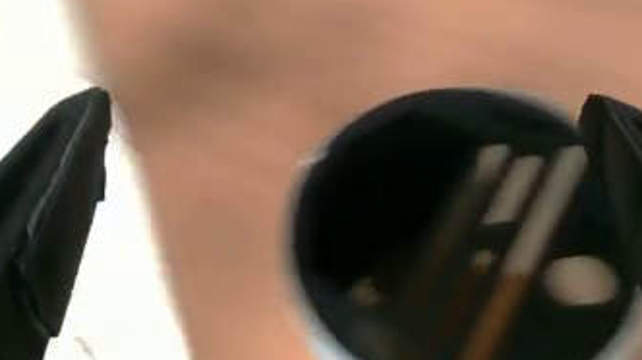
The spot at pixel <526, 240> sits 259mm from the camera.
The spot at pixel <617, 302> has a depth from the camera of 236mm.
Between the spot at pixel <269, 101> and the spot at pixel <453, 310>, the greater distance from the camera belongs to the spot at pixel <269, 101>.
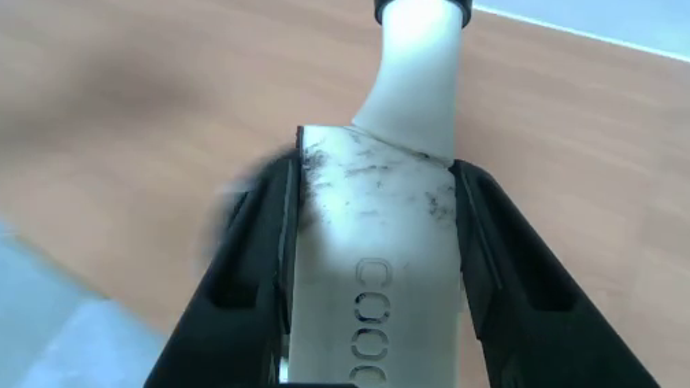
The spot at pixel <566, 28> sits 602mm from the camera.
The spot at pixel <351, 292> has a depth from the camera of 125mm.
Between the spot at pixel <147, 192> and the spot at pixel <190, 13>, the greater distance from the camera belongs to the spot at pixel <190, 13>.
